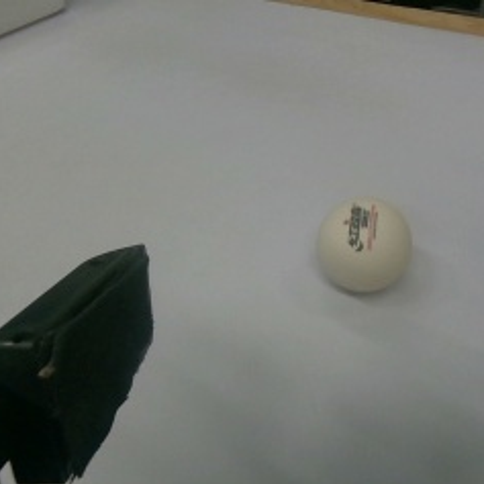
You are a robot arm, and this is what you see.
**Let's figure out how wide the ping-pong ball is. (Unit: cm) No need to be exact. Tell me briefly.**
Probably around 4 centimeters.

